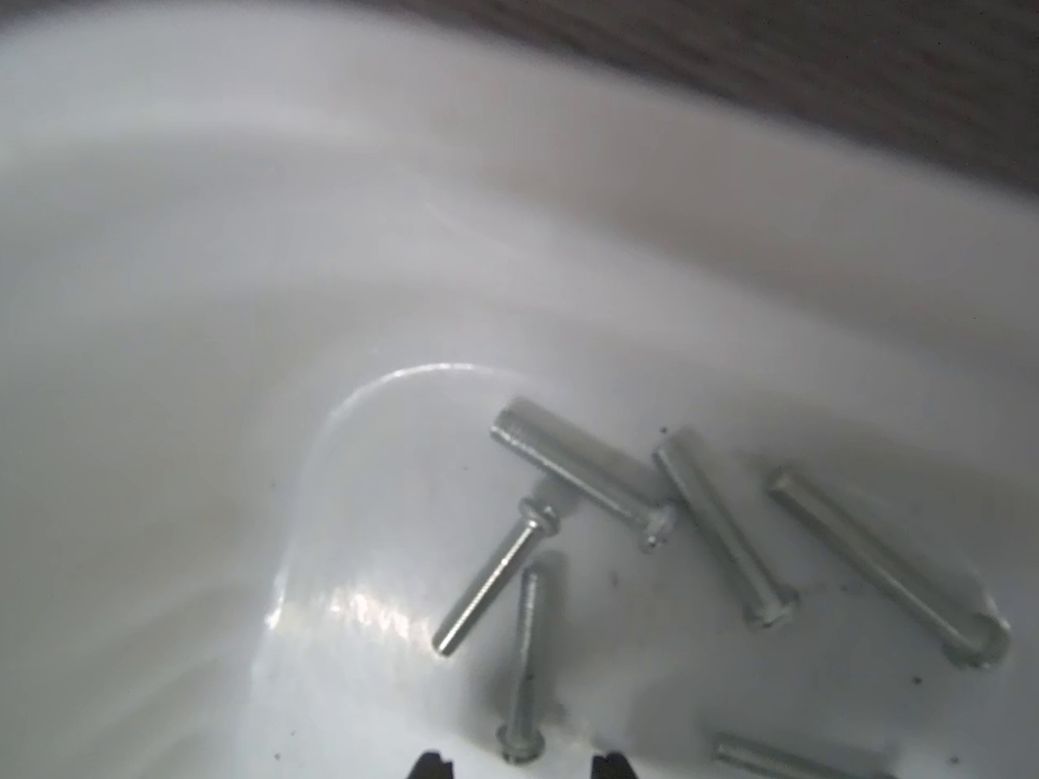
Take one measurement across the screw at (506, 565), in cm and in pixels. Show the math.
True size: about 3.3 cm
Edge pixels: (448, 655), (547, 504)
Size in the image = sqrt((547 - 448)^2 + (655 - 504)^2) = 181 px
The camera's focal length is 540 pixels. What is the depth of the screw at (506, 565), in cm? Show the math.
Depth = focal length * true size / size in the image = 540 * 3.3 / 181 = 9.8 cm
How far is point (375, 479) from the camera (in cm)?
9.7
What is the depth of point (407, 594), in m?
0.10
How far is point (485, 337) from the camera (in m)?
0.09
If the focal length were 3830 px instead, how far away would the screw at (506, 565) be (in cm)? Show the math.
Depth = focal length * true size / size in the image = 3830 * 3.3 / 181 = 69.8 cm
